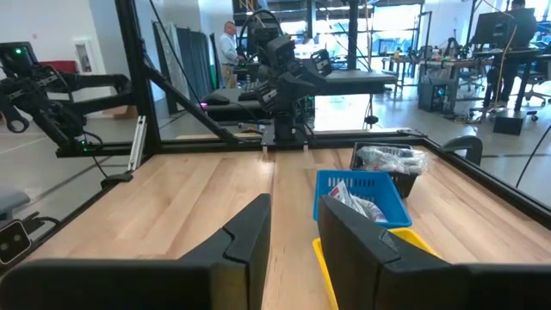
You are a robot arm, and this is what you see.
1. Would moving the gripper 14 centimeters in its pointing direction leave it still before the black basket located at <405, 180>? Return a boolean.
True
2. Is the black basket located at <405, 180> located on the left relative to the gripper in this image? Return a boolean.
False
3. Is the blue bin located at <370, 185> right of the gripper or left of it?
Right
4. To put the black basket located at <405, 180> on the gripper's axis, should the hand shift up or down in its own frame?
Down
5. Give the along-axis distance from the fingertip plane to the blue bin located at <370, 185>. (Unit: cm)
30.5 centimeters
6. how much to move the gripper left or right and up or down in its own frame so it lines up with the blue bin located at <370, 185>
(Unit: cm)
14.4 centimeters to the right and 14.3 centimeters down
